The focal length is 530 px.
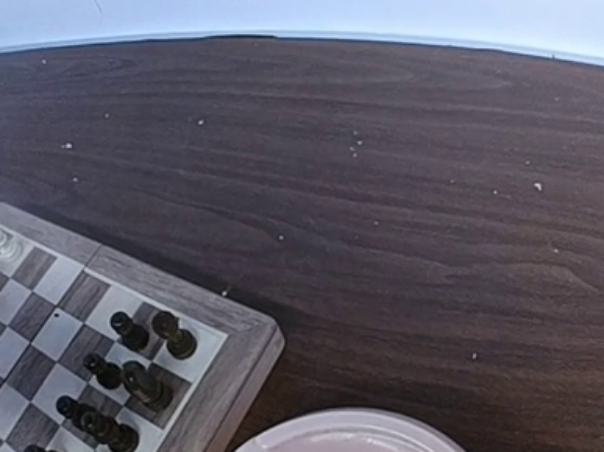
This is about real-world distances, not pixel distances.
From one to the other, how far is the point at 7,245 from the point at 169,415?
0.192 meters

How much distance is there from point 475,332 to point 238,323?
0.135 m

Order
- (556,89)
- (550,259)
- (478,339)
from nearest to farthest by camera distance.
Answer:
(478,339), (550,259), (556,89)

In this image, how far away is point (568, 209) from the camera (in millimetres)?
328

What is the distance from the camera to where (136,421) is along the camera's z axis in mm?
265

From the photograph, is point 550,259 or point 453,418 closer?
point 453,418

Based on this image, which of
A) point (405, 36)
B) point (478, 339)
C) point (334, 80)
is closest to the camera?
point (478, 339)

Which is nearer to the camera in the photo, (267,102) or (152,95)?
(267,102)

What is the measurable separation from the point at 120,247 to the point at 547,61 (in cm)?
39.5

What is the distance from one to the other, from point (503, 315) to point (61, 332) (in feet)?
0.891

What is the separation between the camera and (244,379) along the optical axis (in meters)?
0.272

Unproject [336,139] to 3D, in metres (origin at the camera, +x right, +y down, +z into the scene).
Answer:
(0.027, -0.067, 0.407)

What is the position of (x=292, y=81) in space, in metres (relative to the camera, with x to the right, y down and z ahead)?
(-0.008, -0.130, 0.464)

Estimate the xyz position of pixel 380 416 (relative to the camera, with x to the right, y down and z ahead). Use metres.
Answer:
(0.035, 0.084, 0.222)

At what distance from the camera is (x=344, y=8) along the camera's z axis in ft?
1.633

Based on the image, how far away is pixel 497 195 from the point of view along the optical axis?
0.346m

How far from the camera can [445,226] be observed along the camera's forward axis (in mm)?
338

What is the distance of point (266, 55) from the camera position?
19.70 inches

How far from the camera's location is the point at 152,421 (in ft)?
0.865

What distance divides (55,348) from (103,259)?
2.73 inches

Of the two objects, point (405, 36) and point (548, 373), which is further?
point (405, 36)

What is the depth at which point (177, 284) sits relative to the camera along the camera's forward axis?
31.7 centimetres

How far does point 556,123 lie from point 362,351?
0.239 meters
